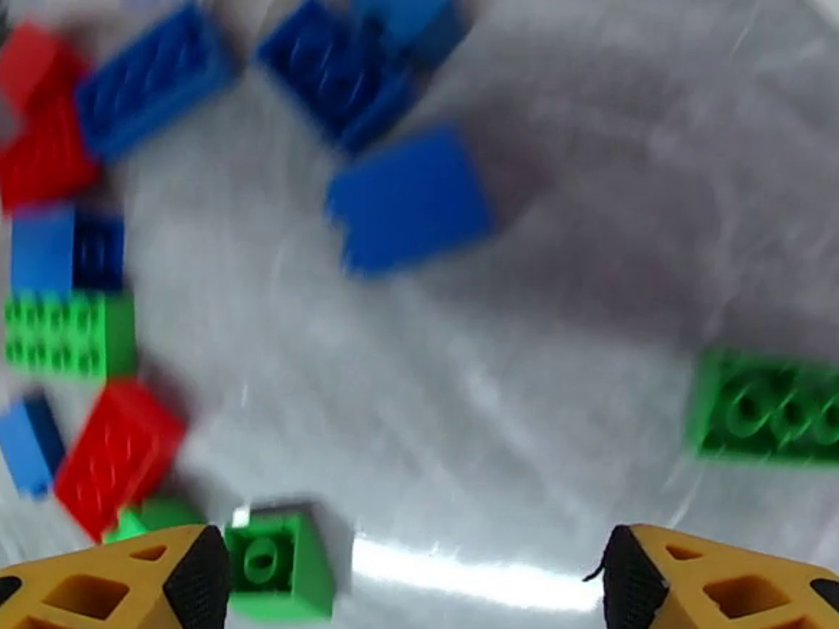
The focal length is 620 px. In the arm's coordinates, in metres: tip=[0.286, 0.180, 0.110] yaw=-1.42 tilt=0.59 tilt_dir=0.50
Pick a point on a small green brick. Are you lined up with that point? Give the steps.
Small green brick: pixel (781, 410)
Spot straight below the gripper: (488, 434)
Gap right in the image: about 0.091 m
Gap up in the image: about 0.007 m
Image right, in the arm's axes = (cos(yaw), sin(yaw)) = (cos(-1.42), sin(-1.42)) = (0.150, -0.989)
Image up, in the arm's axes = (-sin(yaw), cos(yaw)) = (0.989, 0.150)
Move = gap right * image right + gap up * image up = 0.091 * (0.150, -0.989) + 0.007 * (0.989, 0.150) = (0.021, -0.089) m
Target = tip + move = (0.286, 0.180) + (0.021, -0.089) = (0.307, 0.091) m
Length of the move = sqrt(0.021^2 + (-0.089)^2) = 0.091 m
Lined up (within 0.02 m)? 0.091 >= 0.02, so no
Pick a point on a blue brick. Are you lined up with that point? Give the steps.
Blue brick: pixel (175, 67)
Spot straight below the gripper: (488, 434)
Gap right in the image: about -0.104 m
Gap up in the image: about 0.126 m
Image right, in the arm's axes = (cos(yaw), sin(yaw)) = (cos(-1.42), sin(-1.42)) = (0.150, -0.989)
Image up, in the arm's axes = (-sin(yaw), cos(yaw)) = (0.989, 0.150)
Move = gap right * image right + gap up * image up = -0.104 * (0.150, -0.989) + 0.126 * (0.989, 0.150) = (0.109, 0.122) m
Target = tip + move = (0.286, 0.180) + (0.109, 0.122) = (0.395, 0.302) m
Length of the move = sqrt(0.109^2 + 0.122^2) = 0.164 m
Lined up (within 0.02 m)? 0.164 >= 0.02, so no
